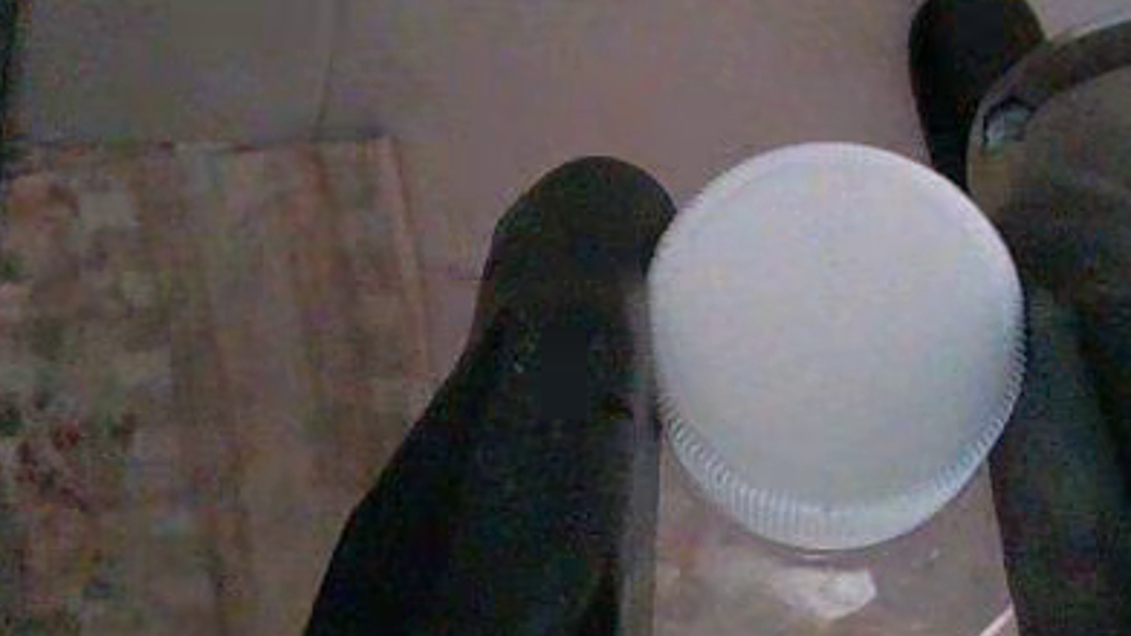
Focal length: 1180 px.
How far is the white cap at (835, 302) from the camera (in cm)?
8.8
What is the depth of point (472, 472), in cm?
6.4
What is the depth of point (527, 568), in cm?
5.8
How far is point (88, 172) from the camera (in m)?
0.676
